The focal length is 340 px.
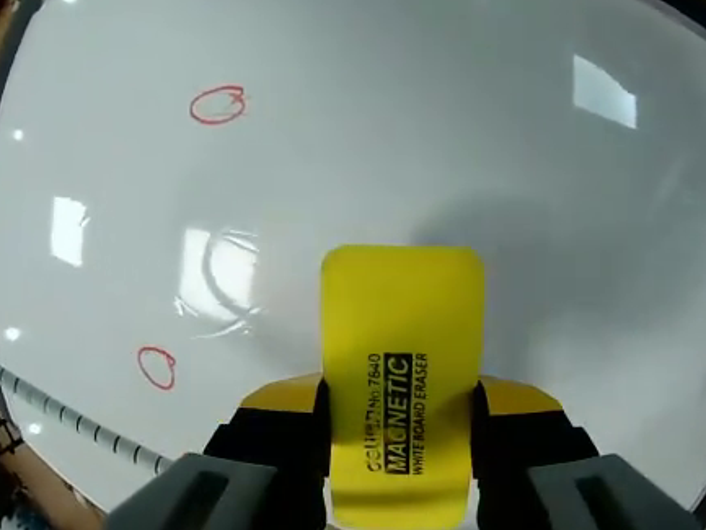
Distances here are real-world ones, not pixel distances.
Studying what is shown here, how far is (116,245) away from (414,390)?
209 mm

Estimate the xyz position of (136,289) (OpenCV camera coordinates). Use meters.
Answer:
(-0.143, 0.019, 0.193)

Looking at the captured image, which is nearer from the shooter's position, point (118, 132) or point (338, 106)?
point (338, 106)

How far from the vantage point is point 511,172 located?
6.16 inches

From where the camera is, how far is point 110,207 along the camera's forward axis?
19.0 cm

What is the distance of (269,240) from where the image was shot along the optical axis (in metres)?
0.177

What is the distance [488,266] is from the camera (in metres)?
0.164

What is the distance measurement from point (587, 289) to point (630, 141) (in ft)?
0.307

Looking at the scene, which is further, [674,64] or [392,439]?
[674,64]

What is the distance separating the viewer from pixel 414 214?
0.543 ft

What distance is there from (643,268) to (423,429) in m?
0.167

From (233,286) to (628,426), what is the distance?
10.80 inches

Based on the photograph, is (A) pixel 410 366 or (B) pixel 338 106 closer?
(A) pixel 410 366

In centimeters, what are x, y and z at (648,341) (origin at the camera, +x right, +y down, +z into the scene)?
(18.4, 5.6, 15.5)

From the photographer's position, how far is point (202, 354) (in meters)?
0.191

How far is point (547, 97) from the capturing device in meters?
0.148

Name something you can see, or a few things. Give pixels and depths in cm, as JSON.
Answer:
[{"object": "yellow eraser", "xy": [403, 379], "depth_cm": 9.3}]

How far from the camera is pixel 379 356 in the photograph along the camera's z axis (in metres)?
0.093
